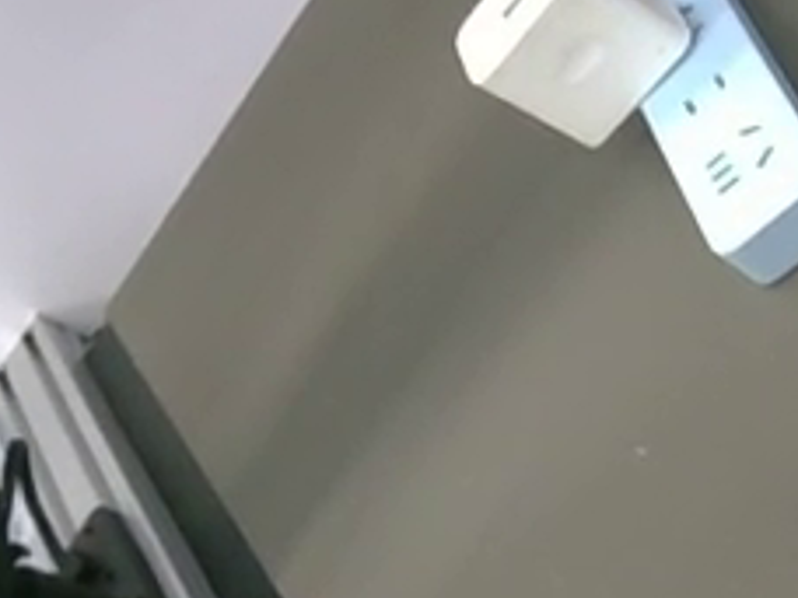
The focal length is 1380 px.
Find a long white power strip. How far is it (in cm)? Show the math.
Pixel: (761, 176)
Endpoints: (652, 130), (768, 57)
Size in the image = √((768 − 652)² + (130 − 57)²) = 137 px
Physical size ≈ 4.4 cm
Distance from the camera = focal length × physical size ÷ size in the image = 1380 × 4.4 ÷ 137 = 44.3 cm
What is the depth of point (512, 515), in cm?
48.6
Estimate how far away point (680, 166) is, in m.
0.45
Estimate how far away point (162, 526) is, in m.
0.65
